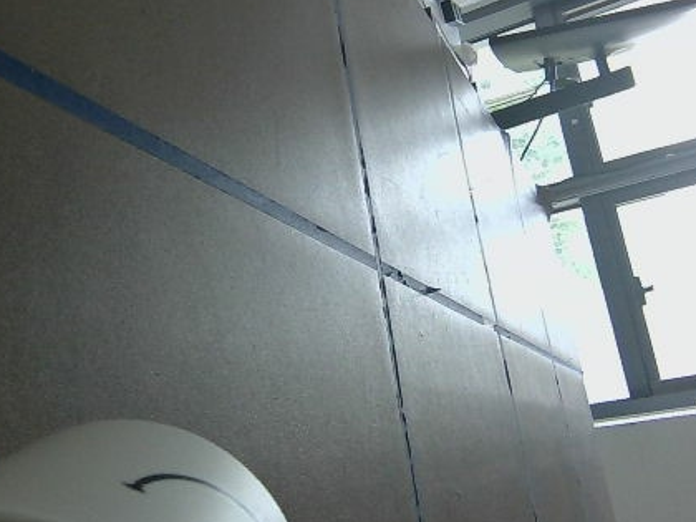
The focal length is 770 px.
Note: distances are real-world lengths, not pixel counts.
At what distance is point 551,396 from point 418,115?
0.54m

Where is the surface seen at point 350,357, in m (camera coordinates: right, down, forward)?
(0.001, 0.057, 0.457)

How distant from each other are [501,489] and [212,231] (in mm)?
489

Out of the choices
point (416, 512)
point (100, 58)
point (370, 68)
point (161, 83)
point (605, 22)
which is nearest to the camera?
point (100, 58)

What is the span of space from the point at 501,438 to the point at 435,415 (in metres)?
0.22

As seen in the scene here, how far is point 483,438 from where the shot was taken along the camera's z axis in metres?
0.71

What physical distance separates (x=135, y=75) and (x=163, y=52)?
0.102 feet

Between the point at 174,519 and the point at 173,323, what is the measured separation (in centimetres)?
16.6

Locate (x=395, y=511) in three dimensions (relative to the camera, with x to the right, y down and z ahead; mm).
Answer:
(28, 149, 466)

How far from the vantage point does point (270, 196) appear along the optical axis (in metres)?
0.41

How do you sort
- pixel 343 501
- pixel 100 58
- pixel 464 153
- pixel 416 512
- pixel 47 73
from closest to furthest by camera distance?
1. pixel 47 73
2. pixel 100 58
3. pixel 343 501
4. pixel 416 512
5. pixel 464 153

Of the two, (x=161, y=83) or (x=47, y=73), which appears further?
(x=161, y=83)

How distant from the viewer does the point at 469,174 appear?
0.97 m

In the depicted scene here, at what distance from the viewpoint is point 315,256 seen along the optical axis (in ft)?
1.46

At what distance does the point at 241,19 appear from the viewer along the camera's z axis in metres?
0.42

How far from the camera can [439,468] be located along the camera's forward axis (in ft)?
1.85

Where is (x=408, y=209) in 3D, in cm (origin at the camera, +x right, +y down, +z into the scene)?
(5.1, -4.4, 65.8)

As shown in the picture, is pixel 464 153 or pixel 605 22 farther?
pixel 605 22

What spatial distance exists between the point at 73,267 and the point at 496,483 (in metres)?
0.55

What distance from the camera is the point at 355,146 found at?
0.56m

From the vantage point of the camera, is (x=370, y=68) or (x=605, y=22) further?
(x=605, y=22)

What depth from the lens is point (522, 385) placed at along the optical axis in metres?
0.95

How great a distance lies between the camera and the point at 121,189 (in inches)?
11.15
